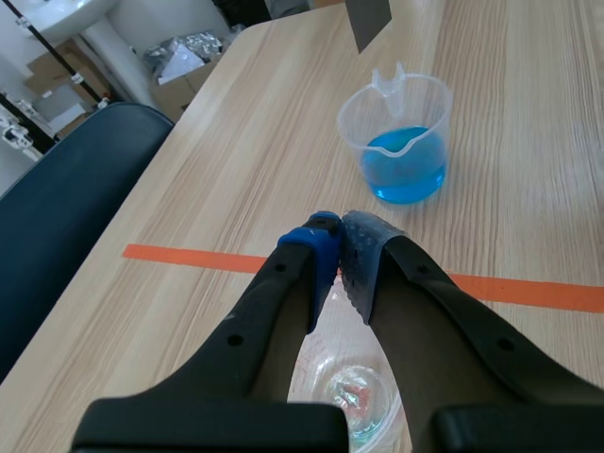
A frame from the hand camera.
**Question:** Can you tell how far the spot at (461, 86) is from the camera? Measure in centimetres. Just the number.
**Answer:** 41.9

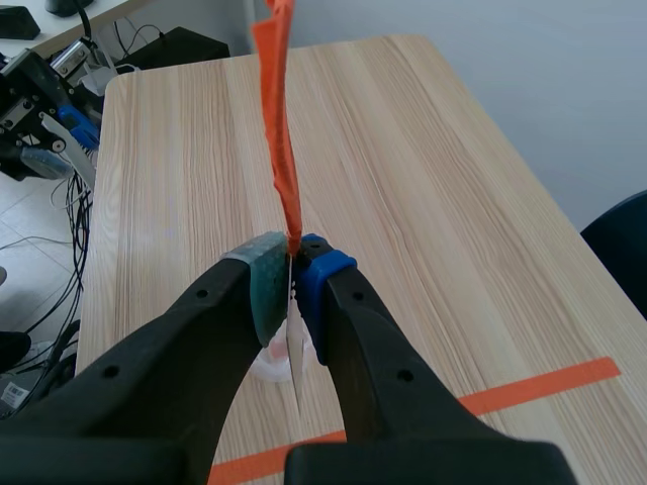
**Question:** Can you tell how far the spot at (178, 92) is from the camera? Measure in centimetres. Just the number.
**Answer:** 67.6

